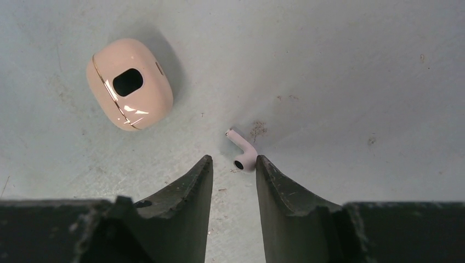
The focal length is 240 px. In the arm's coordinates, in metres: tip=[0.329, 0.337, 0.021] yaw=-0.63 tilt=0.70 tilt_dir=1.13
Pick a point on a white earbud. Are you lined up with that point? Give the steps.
White earbud: pixel (244, 160)
Where the gripper would land if lowered vertically: (236, 154)
Error right in the picture: about 0.006 m
Error up in the picture: about -0.003 m
Picture right, in the arm's axes = (cos(yaw), sin(yaw)) = (cos(-0.63), sin(-0.63)) = (0.808, -0.589)
Picture up, in the arm's axes = (-sin(yaw), cos(yaw)) = (0.589, 0.808)
Move = error right * picture right + error up * picture up = 0.006 * (0.808, -0.589) + (-0.003) * (0.589, 0.808) = (0.003, -0.006) m
Goal = tip + move = (0.329, 0.337) + (0.003, -0.006) = (0.332, 0.331) m
Length of the move = sqrt(0.003^2 + (-0.006)^2) = 0.007 m
Lined up (within 0.02 m)? 0.007 < 0.02, so yes
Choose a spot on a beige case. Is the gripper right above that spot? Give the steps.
Beige case: pixel (126, 78)
Where the gripper would land if lowered vertically: (236, 154)
Error right in the picture: about -0.060 m
Error up in the picture: about 0.052 m
Picture right, in the arm's axes = (cos(yaw), sin(yaw)) = (cos(-0.63), sin(-0.63)) = (0.808, -0.589)
Picture up, in the arm's axes = (-sin(yaw), cos(yaw)) = (0.589, 0.808)
Move = error right * picture right + error up * picture up = -0.060 * (0.808, -0.589) + 0.052 * (0.589, 0.808) = (-0.018, 0.077) m
Goal = tip + move = (0.329, 0.337) + (-0.018, 0.077) = (0.311, 0.414) m
Length of the move = sqrt((-0.018)^2 + 0.077^2) = 0.079 m
Lined up (within 0.02 m)? 0.079 >= 0.02, so no
